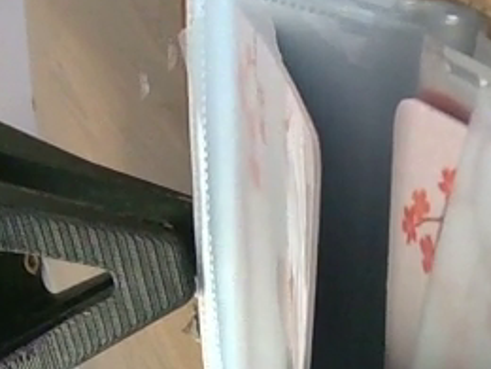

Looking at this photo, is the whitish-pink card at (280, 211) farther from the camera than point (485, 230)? yes
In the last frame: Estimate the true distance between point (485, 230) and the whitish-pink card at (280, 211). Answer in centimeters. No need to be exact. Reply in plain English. The distance from point (485, 230) to the whitish-pink card at (280, 211) is 4 cm.
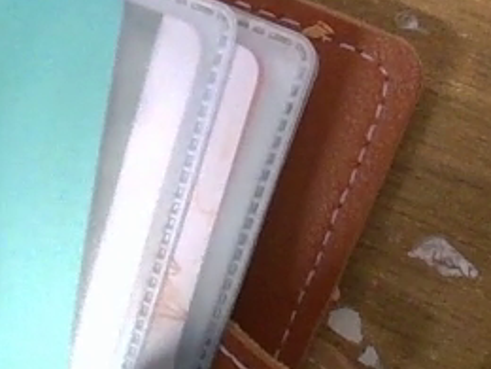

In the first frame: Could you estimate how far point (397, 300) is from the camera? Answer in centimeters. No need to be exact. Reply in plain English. Measured from the camera, point (397, 300) is 8 cm away.
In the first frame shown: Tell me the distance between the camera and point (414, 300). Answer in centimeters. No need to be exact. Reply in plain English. Point (414, 300) has a depth from the camera of 8 cm.
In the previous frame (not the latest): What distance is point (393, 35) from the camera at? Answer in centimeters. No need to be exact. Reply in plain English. As far as I can tell, point (393, 35) is 8 cm from the camera.
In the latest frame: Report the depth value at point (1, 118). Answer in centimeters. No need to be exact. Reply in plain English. The camera sees point (1, 118) at a depth of 9 cm.
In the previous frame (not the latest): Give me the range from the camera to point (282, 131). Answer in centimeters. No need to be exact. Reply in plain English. Point (282, 131) is at a depth of 10 cm.
